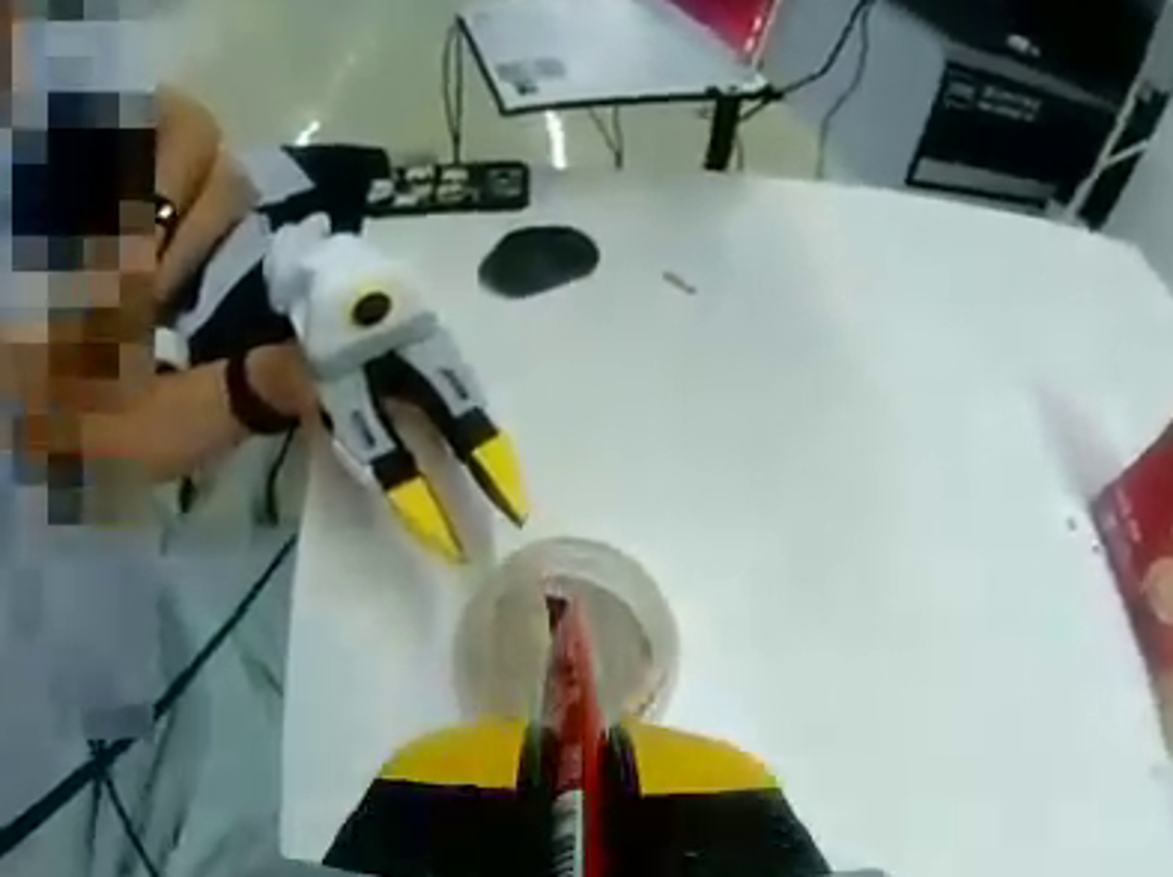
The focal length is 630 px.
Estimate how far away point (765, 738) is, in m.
0.309
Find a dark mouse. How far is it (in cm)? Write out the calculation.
Position in the image: (535, 258)
Edge pixels: (482, 277), (593, 240)
Span in pixels = sqrt((593 - 482)**2 + (277 - 240)**2) = 117 px
Physical span ~ 10.2 cm
Depth = focal length * physical span / span in pixels = 630 * 10.2 / 117 = 54.9 cm
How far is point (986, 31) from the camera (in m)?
1.564
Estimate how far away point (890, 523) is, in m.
0.394
